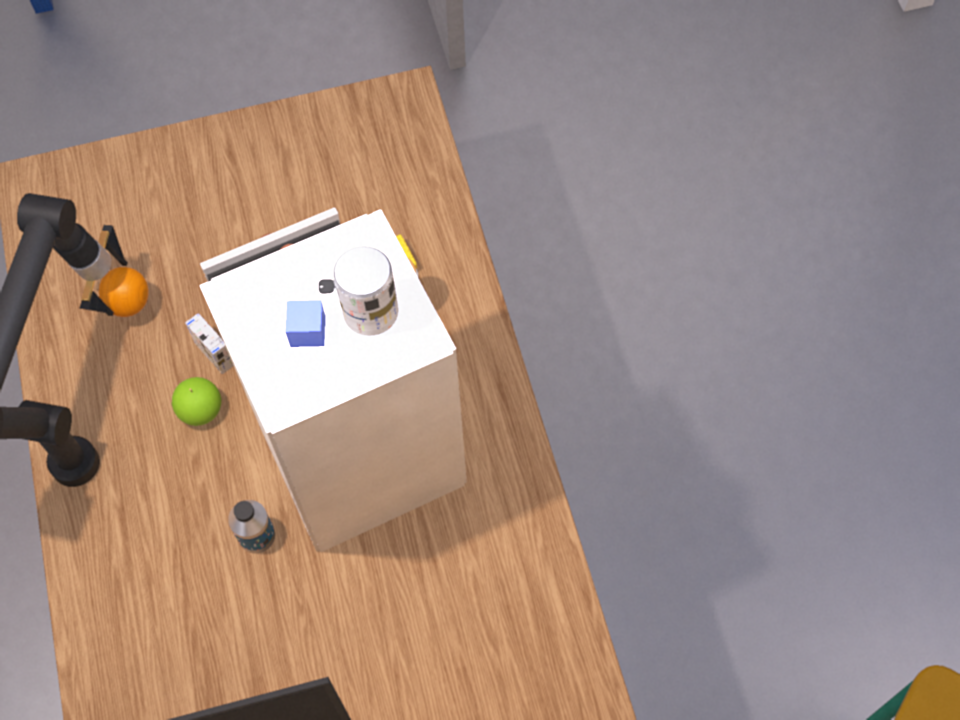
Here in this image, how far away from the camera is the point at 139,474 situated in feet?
7.09

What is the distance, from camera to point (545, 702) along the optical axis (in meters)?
1.99

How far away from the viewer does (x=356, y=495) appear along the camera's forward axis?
196.6 cm

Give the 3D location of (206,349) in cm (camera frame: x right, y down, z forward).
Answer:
(-45.0, -1.7, 219.4)

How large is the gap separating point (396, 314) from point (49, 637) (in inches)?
55.61

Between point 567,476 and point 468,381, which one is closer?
point 468,381

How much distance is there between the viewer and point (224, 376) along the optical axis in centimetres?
223.5

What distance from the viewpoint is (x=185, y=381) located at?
2.16 meters

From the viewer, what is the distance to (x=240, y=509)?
6.575 ft

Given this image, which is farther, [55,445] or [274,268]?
[55,445]

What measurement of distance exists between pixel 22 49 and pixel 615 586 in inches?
79.61

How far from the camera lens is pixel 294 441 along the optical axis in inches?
67.56

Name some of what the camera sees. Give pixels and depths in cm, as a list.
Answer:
- box [209, 343]: 217.5 cm
- cube [305, 323]: 168.4 cm

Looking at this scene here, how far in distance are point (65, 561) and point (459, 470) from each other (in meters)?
0.64

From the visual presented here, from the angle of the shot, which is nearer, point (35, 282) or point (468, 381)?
point (35, 282)

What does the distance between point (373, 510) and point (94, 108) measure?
1719mm

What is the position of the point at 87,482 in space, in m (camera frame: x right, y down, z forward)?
(-0.633, 0.198, 2.152)

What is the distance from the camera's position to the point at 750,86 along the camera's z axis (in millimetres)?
3300
